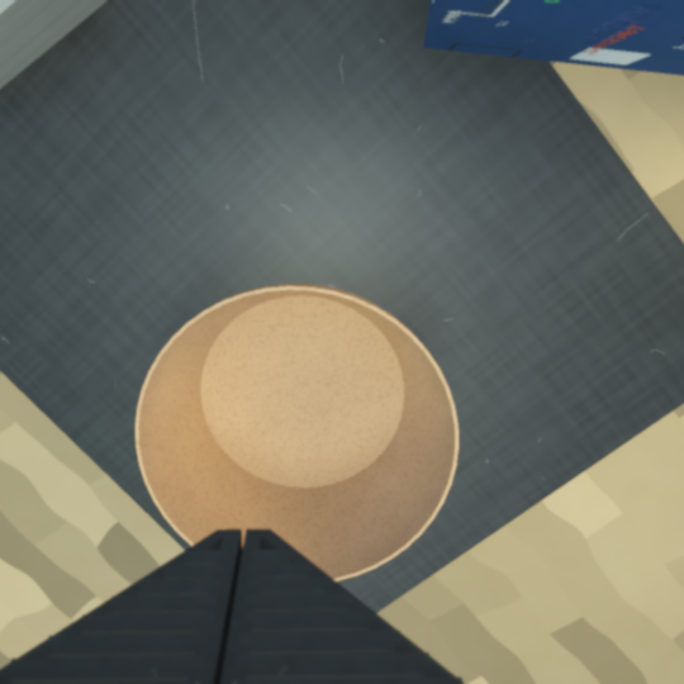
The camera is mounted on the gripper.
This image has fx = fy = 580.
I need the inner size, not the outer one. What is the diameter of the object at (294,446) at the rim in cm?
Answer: 11.4 cm
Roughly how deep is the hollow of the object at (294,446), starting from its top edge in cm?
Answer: 5.1 cm
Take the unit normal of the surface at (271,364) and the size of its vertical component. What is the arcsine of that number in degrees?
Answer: 90°
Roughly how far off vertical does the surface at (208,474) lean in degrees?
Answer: 17°
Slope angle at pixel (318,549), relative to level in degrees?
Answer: 80°
